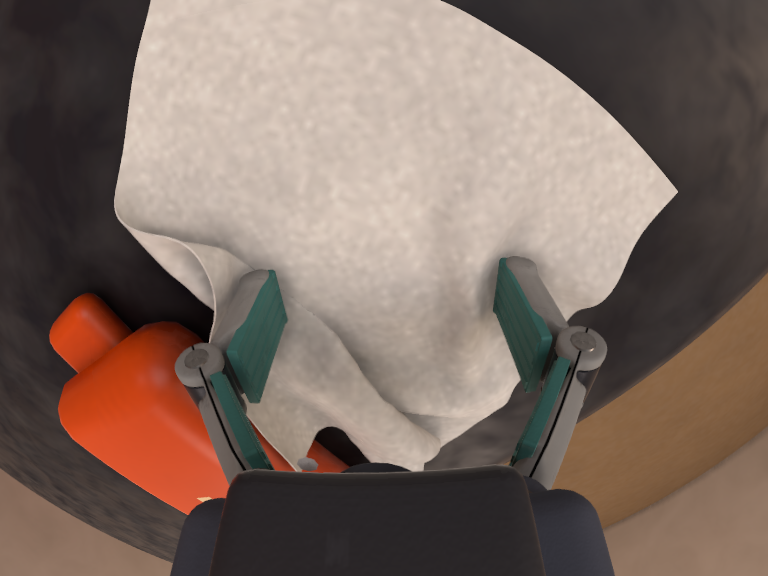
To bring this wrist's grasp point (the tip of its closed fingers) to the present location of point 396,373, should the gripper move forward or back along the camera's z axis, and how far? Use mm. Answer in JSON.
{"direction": "forward", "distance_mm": 27}

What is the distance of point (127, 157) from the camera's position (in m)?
0.107

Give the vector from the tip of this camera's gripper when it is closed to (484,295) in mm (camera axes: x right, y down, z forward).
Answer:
(37, -1, 3)

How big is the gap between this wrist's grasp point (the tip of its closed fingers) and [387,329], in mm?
21

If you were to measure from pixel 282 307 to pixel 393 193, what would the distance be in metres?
0.061

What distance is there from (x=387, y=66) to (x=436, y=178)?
0.039 meters

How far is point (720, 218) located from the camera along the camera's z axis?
0.120 meters

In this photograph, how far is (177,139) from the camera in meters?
0.107

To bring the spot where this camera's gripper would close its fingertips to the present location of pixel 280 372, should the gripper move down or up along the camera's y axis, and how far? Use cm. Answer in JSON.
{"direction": "down", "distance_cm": 3.2}

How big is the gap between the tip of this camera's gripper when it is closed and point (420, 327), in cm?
2.4

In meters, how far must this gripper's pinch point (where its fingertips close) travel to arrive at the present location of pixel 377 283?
0.007

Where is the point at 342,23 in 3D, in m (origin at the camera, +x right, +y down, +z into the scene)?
(-0.012, -0.075, 0.089)

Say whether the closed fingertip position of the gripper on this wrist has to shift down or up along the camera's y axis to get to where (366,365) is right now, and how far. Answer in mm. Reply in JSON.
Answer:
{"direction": "down", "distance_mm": 30}

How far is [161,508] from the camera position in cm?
31.5

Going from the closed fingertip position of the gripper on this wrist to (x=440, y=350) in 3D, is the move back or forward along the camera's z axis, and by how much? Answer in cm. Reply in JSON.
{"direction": "forward", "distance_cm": 2.0}

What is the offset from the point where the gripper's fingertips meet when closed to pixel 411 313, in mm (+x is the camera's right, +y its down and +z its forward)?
(9, 6, 11)

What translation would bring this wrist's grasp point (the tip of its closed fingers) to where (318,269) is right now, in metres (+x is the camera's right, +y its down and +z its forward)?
(-0.026, -0.011, 0.000)

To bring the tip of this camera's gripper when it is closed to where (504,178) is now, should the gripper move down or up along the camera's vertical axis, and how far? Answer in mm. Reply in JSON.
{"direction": "up", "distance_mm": 38}

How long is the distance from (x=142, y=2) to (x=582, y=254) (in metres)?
0.178

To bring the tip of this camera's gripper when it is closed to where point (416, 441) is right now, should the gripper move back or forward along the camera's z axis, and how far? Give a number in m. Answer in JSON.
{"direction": "forward", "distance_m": 0.027}
